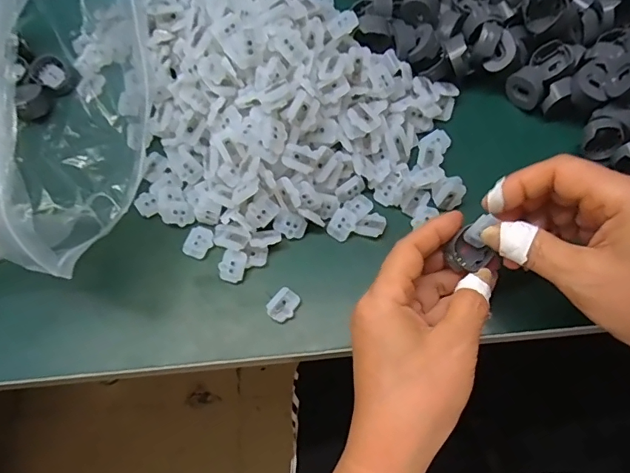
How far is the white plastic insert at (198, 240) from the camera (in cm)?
33.2
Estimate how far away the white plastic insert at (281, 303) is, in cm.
31.6
